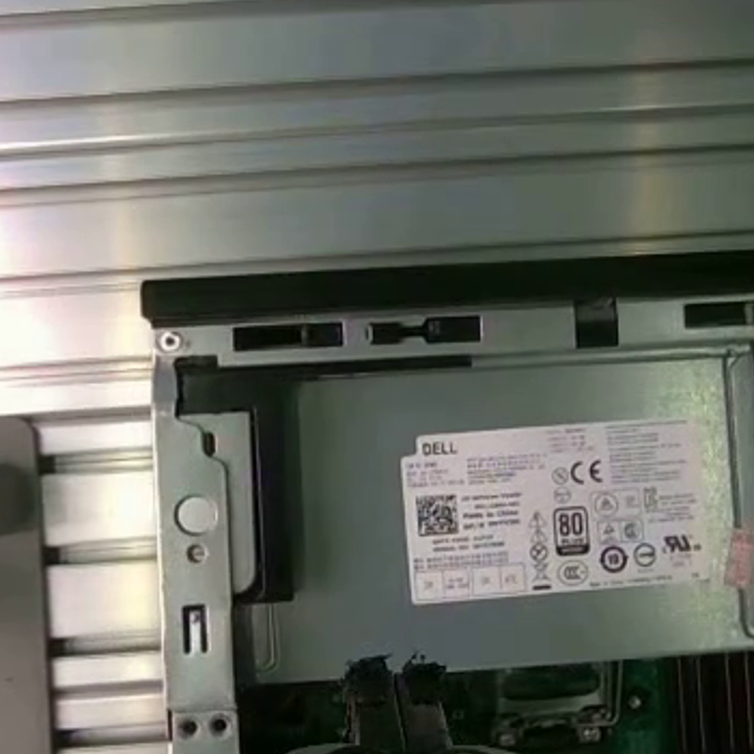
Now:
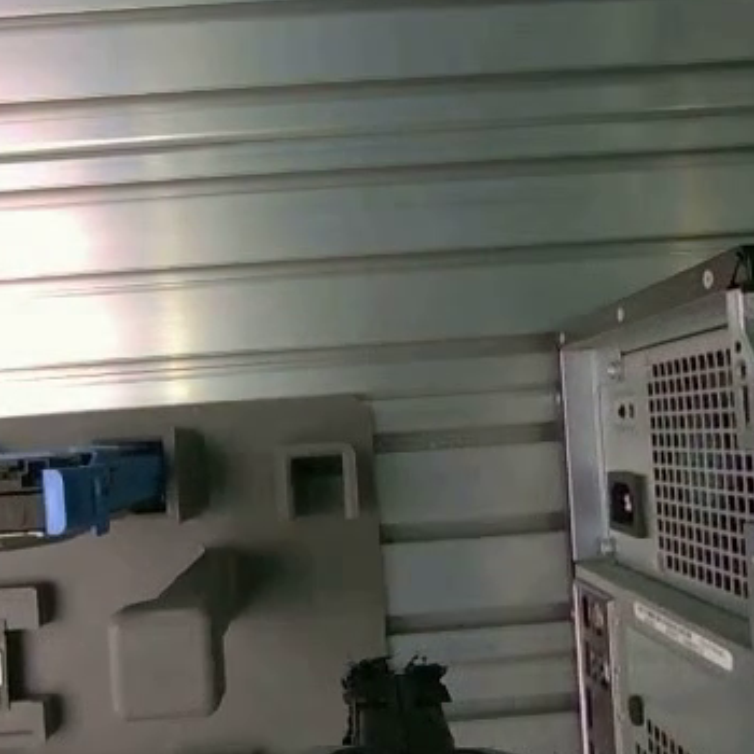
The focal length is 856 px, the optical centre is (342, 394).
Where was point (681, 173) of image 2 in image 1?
[359, 189]
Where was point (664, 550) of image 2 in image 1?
hidden
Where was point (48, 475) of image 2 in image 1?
out of view
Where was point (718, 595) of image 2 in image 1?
hidden
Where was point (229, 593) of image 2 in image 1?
out of view
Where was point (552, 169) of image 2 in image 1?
[226, 186]
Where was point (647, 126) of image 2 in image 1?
[324, 141]
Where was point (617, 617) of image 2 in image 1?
hidden
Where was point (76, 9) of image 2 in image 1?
out of view
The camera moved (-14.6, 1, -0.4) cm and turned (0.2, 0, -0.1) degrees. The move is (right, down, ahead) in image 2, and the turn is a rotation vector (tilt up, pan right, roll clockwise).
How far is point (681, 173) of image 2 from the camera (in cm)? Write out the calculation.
In image 1: (359, 189)
Lens distortion: small
Corrected for the turn = (359, 189) rotated by (-0.2, 0, 0.1) degrees = (359, 192)
Disparity in x = 359 - 681 = -322 px
Pixels from centre = 359 - 342 = 17 px
Depth = (focal length * move right - pixels from centre * move ahead) / disparity = (856 * (-14.6) - 17 * (-0.4)) / (-322) = (-12497.6 - (-6.8)) / (-322) = -12490.8 / (-322) = 38.8 cm
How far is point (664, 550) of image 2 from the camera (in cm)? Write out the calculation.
In image 1: hidden, so can't triangulate
Depth ~ 30.3 cm
